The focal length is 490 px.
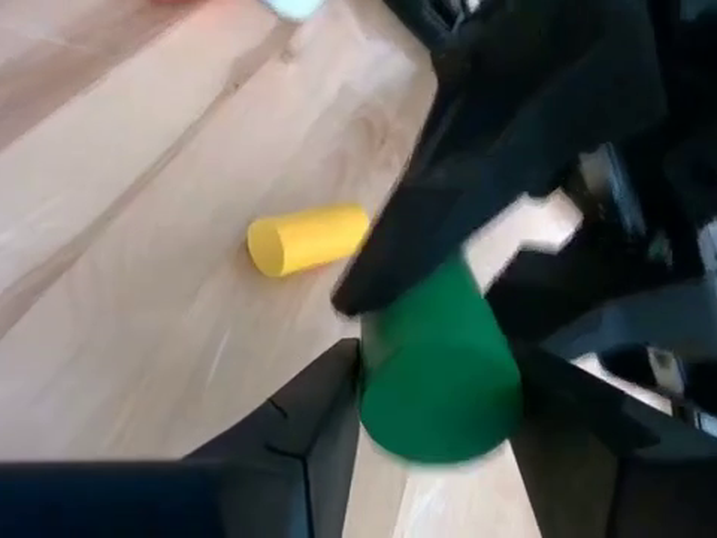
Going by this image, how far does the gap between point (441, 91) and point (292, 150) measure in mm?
175

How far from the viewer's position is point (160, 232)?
0.224m

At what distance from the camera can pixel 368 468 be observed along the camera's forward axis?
0.246 m

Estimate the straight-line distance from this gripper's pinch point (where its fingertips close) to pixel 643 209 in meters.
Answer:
0.076

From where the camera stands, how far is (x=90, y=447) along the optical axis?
177mm

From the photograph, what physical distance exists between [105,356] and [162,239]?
5.8 centimetres

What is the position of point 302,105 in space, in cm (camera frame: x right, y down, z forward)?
(-3.6, -10.6, 31.6)

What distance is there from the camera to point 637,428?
0.062 meters

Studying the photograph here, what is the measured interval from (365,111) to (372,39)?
85 mm

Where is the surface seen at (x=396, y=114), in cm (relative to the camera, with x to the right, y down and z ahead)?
(3.0, -12.2, 38.1)

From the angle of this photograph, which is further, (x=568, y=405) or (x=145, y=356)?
(x=145, y=356)

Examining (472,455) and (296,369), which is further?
(296,369)

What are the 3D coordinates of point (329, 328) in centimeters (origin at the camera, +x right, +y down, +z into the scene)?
(-1.6, 3.2, 26.4)

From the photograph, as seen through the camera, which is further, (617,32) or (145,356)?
(145,356)

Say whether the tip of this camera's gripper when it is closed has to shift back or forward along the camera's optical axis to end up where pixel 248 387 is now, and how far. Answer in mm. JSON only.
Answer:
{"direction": "forward", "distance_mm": 114}

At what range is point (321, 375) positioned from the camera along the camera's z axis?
84mm

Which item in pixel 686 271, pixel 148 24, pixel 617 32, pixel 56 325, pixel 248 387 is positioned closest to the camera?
pixel 617 32

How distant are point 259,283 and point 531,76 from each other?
174mm

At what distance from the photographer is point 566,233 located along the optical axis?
499mm

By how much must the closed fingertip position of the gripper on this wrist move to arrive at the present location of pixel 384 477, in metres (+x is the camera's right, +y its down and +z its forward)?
(-0.001, 0.090, 0.142)

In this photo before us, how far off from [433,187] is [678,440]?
0.066m

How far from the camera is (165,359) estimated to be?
8.06 inches

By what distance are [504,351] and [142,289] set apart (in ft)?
0.558

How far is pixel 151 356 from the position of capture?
0.202 m

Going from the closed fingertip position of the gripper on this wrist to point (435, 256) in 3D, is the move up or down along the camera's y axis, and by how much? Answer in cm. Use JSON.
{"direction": "up", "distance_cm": 2.2}

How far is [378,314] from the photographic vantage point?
0.339ft

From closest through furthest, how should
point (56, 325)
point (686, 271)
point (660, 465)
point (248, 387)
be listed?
point (660, 465), point (686, 271), point (56, 325), point (248, 387)
